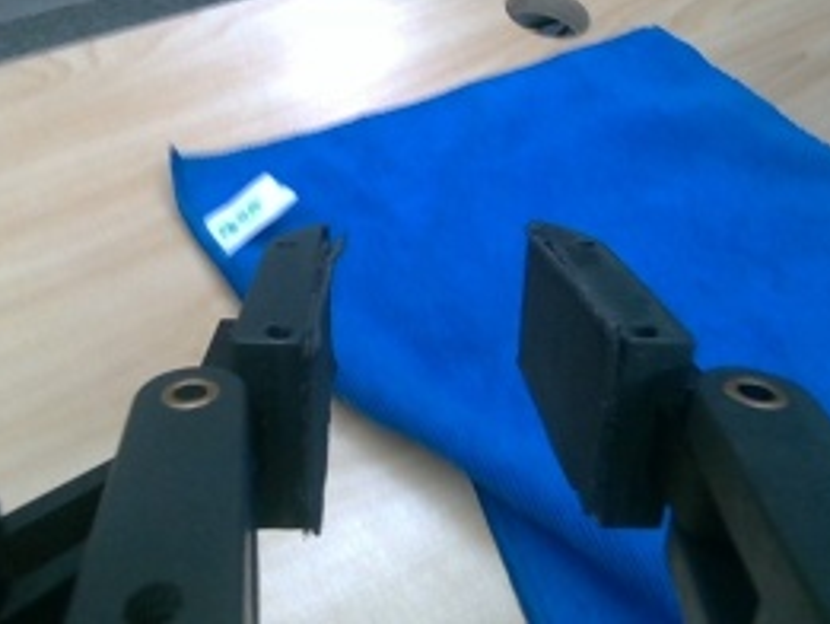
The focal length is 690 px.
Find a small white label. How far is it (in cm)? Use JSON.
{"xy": [249, 214], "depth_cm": 27.2}
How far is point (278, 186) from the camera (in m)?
0.29
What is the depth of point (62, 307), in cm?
24.8
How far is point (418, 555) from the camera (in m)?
0.21
